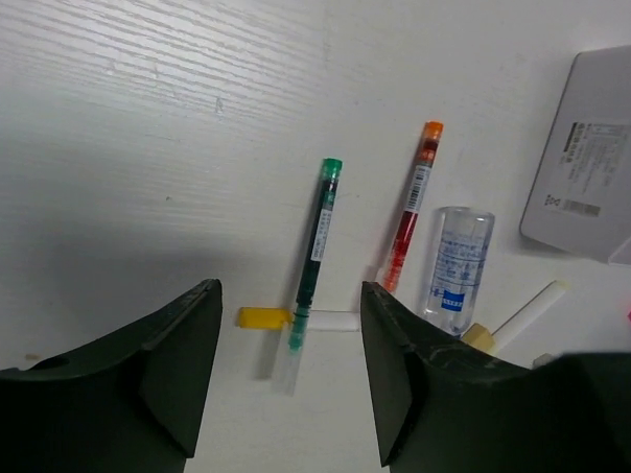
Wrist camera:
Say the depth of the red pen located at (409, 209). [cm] 26.0 centimeters
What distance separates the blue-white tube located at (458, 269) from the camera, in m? 0.278 meters
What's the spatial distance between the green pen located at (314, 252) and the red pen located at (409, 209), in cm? 7.0 centimeters
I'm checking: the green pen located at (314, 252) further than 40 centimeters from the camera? no
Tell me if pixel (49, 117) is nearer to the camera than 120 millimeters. no
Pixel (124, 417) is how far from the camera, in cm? 7.1 centimeters
